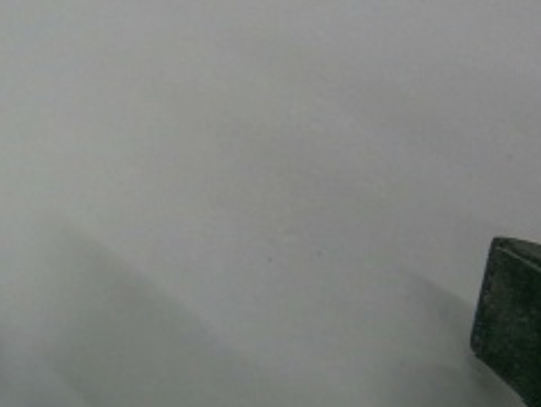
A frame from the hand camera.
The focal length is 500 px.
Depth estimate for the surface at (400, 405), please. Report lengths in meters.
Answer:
0.099 m from the camera.
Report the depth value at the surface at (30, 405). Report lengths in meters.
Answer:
0.095 m or so.
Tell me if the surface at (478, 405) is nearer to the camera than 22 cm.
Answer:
Yes
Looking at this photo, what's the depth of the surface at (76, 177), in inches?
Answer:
Somewhere near 4.7 in.
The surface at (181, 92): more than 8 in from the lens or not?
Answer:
No
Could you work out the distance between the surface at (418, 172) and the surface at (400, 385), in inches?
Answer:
1.9 in or so.
